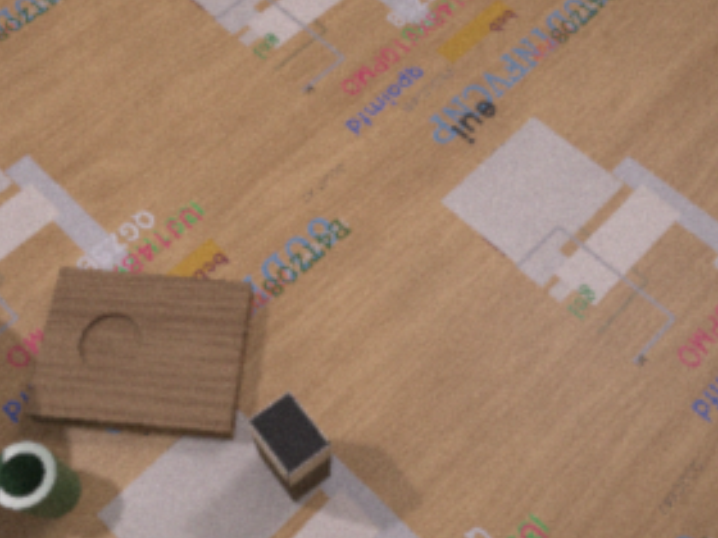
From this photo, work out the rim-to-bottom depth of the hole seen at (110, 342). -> 0.4 cm
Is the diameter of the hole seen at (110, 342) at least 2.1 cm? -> yep
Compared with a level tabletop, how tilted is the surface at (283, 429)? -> 0°
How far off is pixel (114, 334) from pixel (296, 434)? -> 13.5 cm
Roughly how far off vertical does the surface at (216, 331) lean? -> 90°
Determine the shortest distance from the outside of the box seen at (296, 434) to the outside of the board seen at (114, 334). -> 1.6 cm
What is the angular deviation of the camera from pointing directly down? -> 27°
